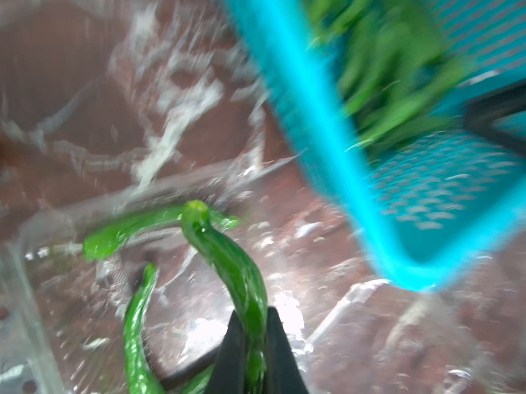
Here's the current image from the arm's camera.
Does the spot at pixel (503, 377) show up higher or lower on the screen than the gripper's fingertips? The spot at pixel (503, 377) is lower in the frame.
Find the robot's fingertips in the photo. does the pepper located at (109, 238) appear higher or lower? In the photo, the pepper located at (109, 238) appears higher than the robot's fingertips.
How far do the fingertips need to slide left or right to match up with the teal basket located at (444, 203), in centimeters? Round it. Something like 12 cm right.
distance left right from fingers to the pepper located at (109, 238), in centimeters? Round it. Roughly 10 cm left.
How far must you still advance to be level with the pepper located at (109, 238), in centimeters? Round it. Roughly 7 cm ahead of the tips.
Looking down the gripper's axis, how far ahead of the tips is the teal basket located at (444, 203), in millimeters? 65 mm along the approach axis.
